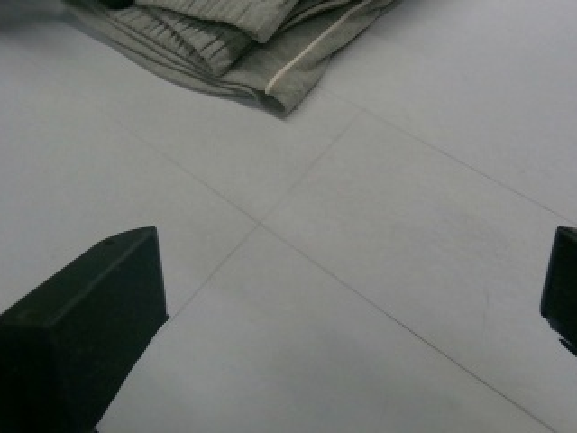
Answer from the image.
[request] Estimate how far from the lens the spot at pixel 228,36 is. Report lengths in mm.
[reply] About 224 millimetres
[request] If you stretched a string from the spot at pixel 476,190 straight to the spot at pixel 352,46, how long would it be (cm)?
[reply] About 12.5 centimetres
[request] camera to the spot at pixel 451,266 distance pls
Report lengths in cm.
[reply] About 17.9 centimetres
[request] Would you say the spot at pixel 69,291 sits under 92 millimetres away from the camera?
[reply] Yes
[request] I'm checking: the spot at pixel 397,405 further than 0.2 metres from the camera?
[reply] No
